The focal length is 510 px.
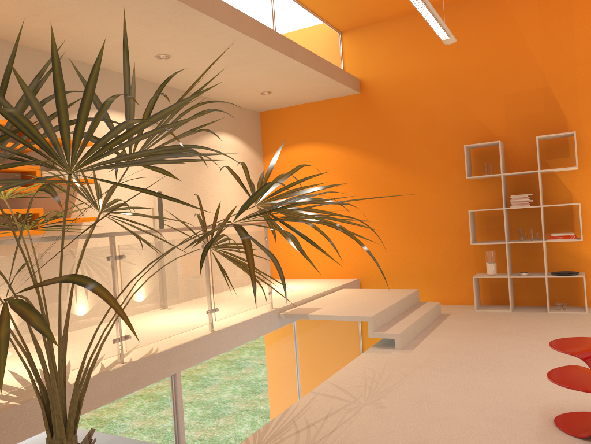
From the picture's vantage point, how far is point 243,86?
6.40 metres

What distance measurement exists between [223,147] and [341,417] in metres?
4.66

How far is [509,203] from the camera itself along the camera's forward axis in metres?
6.31

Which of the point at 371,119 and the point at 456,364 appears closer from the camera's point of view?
the point at 456,364

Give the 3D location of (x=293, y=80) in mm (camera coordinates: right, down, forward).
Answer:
(-25, -1733, 6260)

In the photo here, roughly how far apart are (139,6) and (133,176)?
210 cm

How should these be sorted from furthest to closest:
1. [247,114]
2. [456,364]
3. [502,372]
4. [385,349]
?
[247,114], [385,349], [456,364], [502,372]

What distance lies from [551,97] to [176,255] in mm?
4769

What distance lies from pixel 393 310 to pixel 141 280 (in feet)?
9.04

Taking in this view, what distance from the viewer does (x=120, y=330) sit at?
3.51m

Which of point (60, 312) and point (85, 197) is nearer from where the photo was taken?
point (60, 312)

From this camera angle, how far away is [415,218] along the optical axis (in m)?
6.86

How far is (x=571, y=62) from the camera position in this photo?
593 centimetres

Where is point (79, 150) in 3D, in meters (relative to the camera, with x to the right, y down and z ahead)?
(-0.67, -0.22, 1.60)

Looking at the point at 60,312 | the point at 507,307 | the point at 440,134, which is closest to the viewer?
the point at 60,312

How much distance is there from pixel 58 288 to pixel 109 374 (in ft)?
2.23

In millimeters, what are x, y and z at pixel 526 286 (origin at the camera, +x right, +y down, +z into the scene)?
(2822, 786, 6249)

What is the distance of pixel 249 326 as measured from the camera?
4.79 meters

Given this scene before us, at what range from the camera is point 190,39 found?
4.65 metres

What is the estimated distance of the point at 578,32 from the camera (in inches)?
232

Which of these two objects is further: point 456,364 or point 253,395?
point 253,395

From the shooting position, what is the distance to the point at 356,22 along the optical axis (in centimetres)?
694

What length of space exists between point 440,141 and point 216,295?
3.81 m
